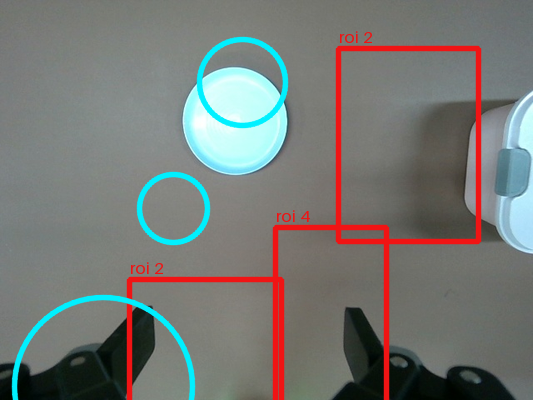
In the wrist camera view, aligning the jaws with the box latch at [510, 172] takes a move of 33.9 centimetres to the right and 8.1 centimetres up.
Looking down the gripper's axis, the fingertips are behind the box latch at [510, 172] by 28.0 centimetres.
